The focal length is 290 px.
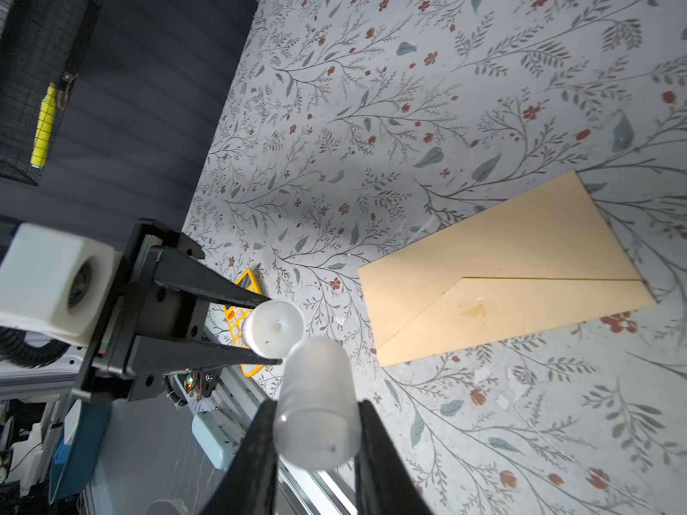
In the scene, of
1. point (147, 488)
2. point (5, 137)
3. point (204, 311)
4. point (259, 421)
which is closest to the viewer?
point (259, 421)

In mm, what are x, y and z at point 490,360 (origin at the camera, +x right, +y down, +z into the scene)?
(128, 85, 268)

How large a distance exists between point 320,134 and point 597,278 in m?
0.368

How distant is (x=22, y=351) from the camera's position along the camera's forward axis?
0.427ft

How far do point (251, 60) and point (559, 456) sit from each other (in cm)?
77.2

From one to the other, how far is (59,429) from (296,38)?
1.334m

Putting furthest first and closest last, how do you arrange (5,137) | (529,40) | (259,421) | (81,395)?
(5,137) > (529,40) > (81,395) > (259,421)

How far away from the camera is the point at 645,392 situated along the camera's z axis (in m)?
0.216

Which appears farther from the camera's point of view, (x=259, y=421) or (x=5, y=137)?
(x=5, y=137)

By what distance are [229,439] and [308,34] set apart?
25.17 inches

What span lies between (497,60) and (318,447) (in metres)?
0.377

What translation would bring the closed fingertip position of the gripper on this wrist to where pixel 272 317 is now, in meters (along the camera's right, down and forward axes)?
(-0.024, -0.023, 0.038)

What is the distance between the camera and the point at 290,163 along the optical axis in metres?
0.477

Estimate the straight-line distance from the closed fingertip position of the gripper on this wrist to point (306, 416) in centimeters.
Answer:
2.5

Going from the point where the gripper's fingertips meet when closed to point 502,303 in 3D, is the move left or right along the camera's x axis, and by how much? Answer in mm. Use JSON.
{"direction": "right", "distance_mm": 148}

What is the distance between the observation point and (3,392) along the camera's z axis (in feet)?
1.820

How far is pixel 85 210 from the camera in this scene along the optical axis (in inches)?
22.86

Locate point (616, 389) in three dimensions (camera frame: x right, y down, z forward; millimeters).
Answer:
(191, 87, 224)

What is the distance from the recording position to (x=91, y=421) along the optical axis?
2.204 feet

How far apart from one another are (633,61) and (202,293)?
0.370 meters

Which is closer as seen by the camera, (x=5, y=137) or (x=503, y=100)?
(x=503, y=100)

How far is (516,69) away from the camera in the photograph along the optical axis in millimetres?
302

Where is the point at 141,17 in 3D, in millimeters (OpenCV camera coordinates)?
(-422, -470, 556)

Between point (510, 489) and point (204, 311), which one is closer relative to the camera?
point (204, 311)

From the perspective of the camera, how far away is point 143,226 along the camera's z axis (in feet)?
0.561

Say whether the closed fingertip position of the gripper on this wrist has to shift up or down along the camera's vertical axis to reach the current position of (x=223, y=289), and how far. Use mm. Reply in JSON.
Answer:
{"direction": "up", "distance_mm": 30}

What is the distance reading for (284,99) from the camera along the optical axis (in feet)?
1.715
